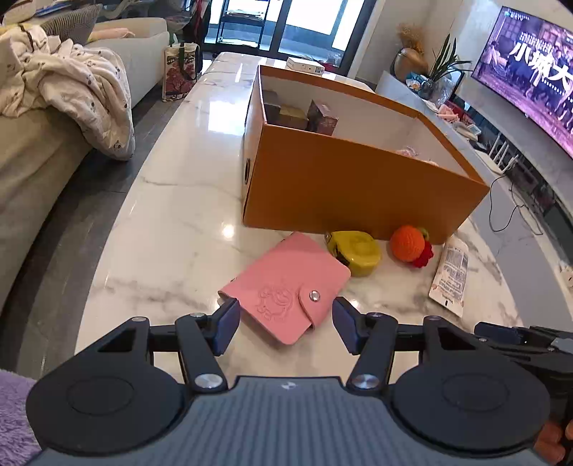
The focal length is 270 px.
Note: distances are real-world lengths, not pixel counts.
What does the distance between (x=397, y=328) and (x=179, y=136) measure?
39.0cm

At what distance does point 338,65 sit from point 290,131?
3.017 m

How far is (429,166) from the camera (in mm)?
237

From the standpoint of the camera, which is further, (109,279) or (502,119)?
(502,119)

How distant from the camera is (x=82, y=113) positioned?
0.469 meters

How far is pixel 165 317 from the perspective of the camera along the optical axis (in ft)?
0.647

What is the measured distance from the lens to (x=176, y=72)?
1163mm

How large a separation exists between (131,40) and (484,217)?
6.355ft

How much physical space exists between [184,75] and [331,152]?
1.441 meters

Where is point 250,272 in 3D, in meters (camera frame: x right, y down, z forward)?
(-0.032, 0.028, 0.227)

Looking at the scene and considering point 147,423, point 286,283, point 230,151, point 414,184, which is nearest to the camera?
point 147,423

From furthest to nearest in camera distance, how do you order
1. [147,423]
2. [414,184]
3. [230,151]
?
[230,151]
[414,184]
[147,423]

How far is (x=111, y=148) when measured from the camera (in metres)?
0.656

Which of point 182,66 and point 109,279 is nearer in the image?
point 109,279

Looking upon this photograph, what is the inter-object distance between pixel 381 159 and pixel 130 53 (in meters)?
1.153

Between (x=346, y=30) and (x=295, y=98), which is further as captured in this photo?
(x=346, y=30)

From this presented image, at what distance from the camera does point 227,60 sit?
2.319ft

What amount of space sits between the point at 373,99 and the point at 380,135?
74 millimetres

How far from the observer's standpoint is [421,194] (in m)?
0.267

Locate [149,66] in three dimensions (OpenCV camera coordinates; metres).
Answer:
(-0.650, -0.817, 0.941)

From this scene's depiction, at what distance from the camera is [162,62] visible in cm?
106.8

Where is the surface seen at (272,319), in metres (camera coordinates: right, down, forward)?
(-0.011, 0.061, 0.200)

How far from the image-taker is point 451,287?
11.31 inches
